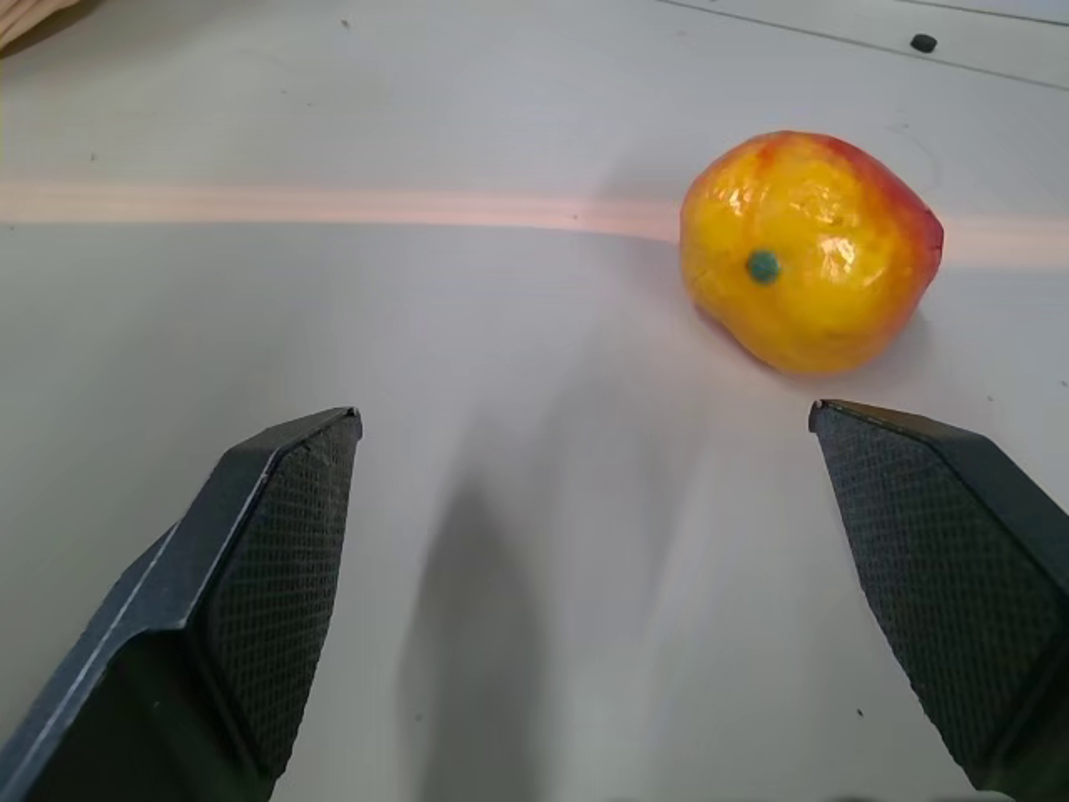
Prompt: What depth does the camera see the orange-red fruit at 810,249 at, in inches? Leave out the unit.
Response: 5.7

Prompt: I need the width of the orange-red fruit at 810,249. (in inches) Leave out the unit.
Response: 2.3

